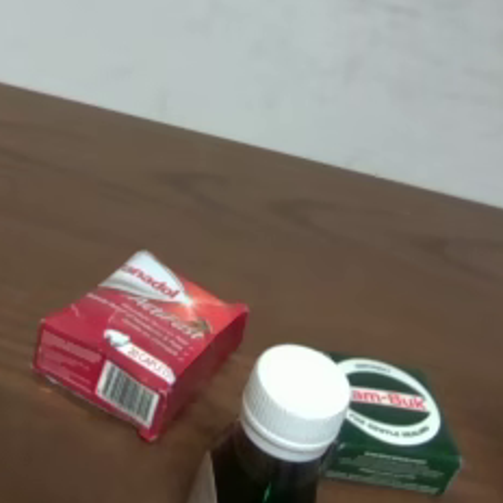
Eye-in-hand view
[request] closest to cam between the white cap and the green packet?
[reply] The white cap
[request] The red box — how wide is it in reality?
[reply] Approximately 7.3 centimetres
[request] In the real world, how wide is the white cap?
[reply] Approximately 2.9 centimetres
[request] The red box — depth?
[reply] Approximately 31.8 centimetres
